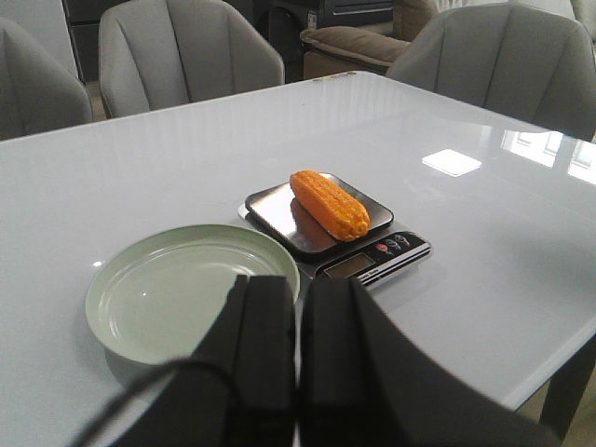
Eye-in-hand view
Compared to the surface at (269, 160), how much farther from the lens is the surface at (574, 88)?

approximately 29.4 cm

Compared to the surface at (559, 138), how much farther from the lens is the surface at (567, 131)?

approximately 22.8 cm

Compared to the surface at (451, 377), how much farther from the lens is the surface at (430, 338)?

approximately 35.5 cm

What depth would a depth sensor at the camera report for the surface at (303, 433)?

approximately 8.1 cm

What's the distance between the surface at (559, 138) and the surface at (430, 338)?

approximately 58.7 cm

